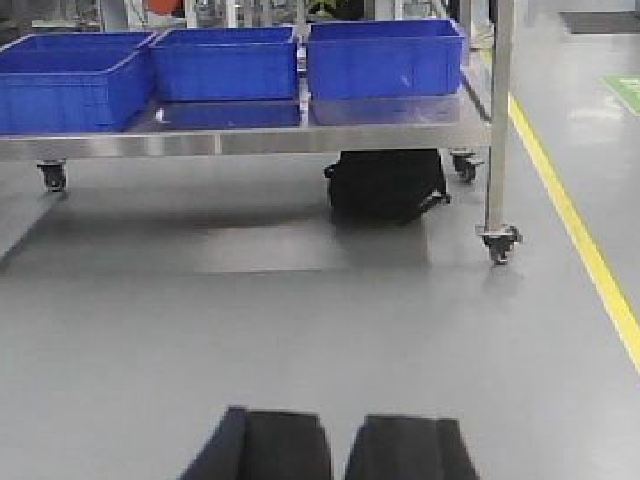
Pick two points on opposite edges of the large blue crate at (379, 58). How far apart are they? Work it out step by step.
True span: about 42.5 cm
Edge pixels: (308, 61), (463, 56)
Span in pixels = sqrt((463 - 308)^2 + (61 - 56)^2) = 155 px
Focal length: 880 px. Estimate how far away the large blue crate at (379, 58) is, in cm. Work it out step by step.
Depth = focal length * true span / span in pixels = 880 * 42.5 / 155 = 241.3 cm
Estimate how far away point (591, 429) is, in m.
1.658
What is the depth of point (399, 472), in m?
0.103
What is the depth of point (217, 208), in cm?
270.9
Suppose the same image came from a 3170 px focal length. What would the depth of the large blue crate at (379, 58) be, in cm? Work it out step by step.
Depth = focal length * true span / span in pixels = 3170 * 42.5 / 155 = 869.2 cm
